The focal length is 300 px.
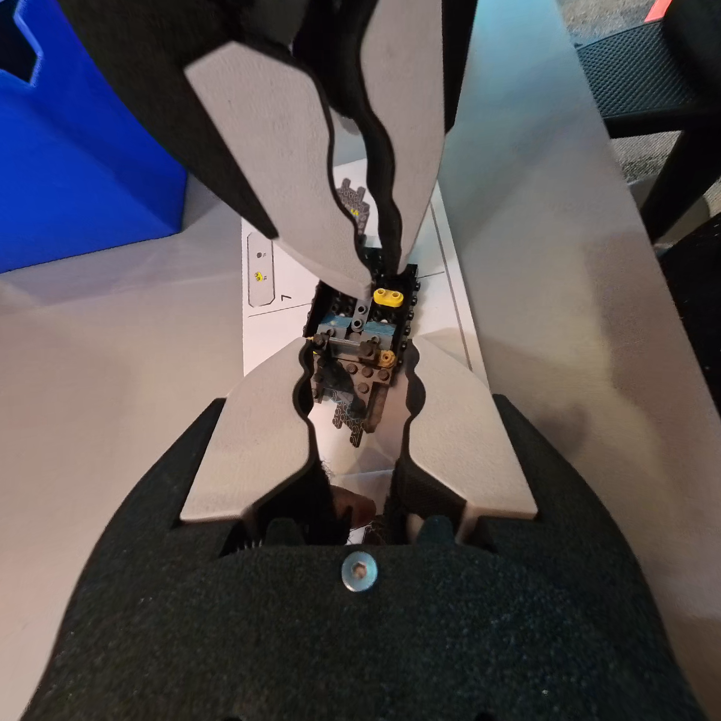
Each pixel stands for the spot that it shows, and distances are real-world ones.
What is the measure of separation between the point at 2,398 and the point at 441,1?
1.062ft

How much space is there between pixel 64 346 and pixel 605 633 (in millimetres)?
300

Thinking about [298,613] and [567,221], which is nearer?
[298,613]

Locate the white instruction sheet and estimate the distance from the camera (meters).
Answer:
(269, 339), 0.176 meters

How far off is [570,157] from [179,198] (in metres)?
0.25

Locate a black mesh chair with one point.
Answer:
[643,77]

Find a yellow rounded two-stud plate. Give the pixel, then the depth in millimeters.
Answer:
[388,296], 157 millimeters

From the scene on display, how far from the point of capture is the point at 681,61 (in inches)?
8.04

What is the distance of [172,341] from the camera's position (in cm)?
19.3

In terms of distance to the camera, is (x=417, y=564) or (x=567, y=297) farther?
(x=567, y=297)

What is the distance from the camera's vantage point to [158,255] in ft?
0.71

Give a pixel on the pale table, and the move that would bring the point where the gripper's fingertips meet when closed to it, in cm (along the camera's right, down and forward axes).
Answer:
[117, 390], offset (-15.4, 2.7, 4.7)

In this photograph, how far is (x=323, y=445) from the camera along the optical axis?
151mm

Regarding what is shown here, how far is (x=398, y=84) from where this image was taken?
3.33 inches

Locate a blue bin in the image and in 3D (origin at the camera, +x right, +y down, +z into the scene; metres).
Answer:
(77,156), at (-0.141, -0.102, 0.151)

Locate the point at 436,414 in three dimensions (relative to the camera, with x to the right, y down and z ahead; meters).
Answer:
(0.021, 0.015, 0.086)

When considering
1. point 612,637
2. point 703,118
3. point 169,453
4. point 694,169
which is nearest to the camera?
point 612,637

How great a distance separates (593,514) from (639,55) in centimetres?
32.7

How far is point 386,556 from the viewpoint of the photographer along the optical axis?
5.1cm

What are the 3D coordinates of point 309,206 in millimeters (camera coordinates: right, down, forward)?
(-16, -47, 92)

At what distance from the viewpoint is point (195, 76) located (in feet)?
0.21

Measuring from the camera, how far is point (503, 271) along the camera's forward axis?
0.519ft
